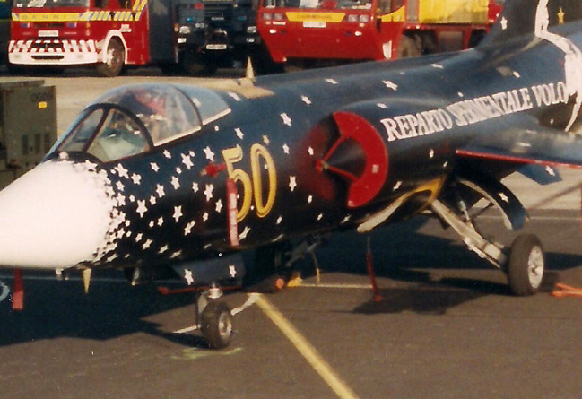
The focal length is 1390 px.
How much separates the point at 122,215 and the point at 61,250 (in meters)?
0.58

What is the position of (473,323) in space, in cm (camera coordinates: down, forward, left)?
(112, 1256, -165)

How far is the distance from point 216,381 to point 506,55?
6.54 meters

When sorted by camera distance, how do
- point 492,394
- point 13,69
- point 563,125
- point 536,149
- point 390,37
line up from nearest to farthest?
point 492,394, point 536,149, point 563,125, point 390,37, point 13,69

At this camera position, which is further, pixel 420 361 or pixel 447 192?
pixel 447 192

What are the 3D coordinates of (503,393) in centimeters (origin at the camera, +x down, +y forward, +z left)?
(143, 1025, -157)

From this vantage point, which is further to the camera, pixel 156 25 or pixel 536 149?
pixel 156 25

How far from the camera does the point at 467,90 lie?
14315 mm

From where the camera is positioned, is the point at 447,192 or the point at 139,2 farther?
the point at 139,2

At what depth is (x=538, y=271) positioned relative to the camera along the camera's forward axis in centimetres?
1384

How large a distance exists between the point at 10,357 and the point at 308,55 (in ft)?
81.3

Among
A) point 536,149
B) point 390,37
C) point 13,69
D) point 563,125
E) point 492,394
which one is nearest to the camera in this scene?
point 492,394

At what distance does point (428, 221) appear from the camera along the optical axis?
18084 millimetres

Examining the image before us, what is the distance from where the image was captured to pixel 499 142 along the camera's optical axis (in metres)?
13.8

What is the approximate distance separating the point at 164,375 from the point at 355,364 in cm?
153

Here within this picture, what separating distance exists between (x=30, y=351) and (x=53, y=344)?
0.27 m

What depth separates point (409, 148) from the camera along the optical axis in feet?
41.3

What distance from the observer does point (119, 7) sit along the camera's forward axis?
38.6m

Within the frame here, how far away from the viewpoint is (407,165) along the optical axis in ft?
41.3

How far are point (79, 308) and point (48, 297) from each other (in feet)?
2.15

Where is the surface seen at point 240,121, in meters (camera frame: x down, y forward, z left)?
(-0.66, 11.71, 0.42)

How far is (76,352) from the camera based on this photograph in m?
11.8

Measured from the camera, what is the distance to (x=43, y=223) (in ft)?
33.0
